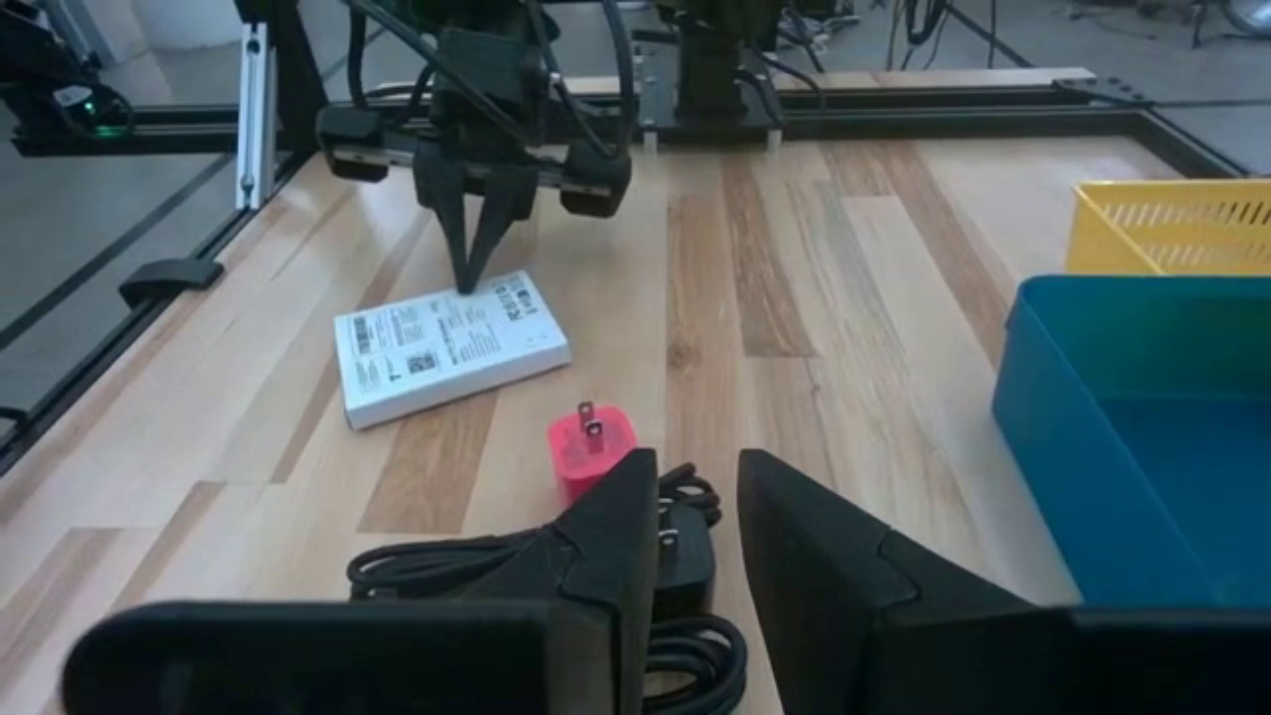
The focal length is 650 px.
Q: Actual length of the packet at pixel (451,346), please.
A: around 5 inches
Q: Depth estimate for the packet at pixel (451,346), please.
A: It's roughly 14 inches from the lens.
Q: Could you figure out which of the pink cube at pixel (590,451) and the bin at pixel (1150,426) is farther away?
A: The bin, by depth.
